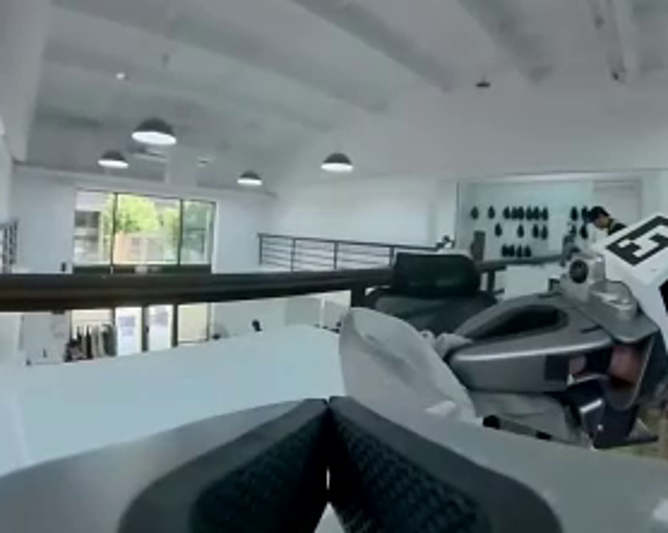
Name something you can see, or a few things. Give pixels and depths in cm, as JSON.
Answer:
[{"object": "microwave", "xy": [142, 402], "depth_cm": 32.3}]

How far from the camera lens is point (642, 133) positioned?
3722 mm

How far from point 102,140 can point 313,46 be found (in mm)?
4322

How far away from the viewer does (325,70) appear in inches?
191.38

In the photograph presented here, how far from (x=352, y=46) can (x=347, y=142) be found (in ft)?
6.50

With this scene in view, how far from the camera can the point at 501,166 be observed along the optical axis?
190.96 inches

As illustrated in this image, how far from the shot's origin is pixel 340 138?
20.051 ft

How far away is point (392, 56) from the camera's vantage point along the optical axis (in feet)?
13.50

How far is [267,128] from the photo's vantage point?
20.032 ft

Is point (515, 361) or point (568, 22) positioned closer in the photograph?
point (515, 361)

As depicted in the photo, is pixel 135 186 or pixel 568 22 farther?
pixel 135 186

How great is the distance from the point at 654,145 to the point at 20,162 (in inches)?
393.13

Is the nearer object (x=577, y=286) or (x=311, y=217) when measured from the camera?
(x=577, y=286)

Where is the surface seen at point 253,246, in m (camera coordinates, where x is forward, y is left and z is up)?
(6.600, 1.482, 0.360)

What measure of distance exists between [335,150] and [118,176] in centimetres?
396.9

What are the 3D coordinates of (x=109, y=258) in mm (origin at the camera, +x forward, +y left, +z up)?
(6000, 4060, 66)

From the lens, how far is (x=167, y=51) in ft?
13.16

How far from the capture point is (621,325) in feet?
0.64
